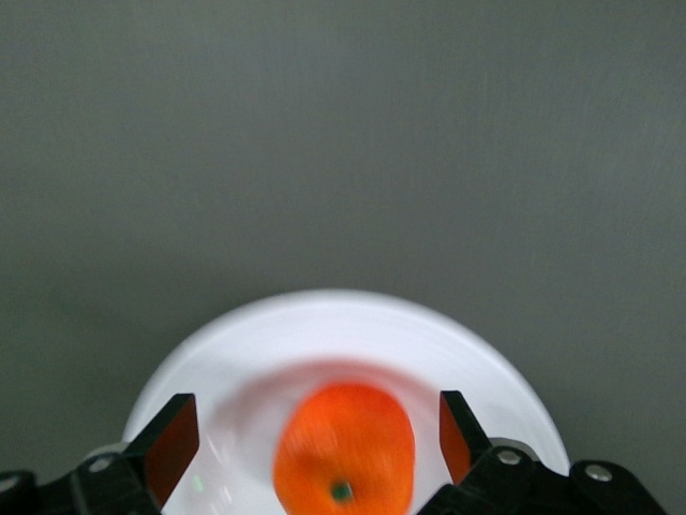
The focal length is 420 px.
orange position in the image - (344, 451)
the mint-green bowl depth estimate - not in this picture
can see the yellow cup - N
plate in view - Y
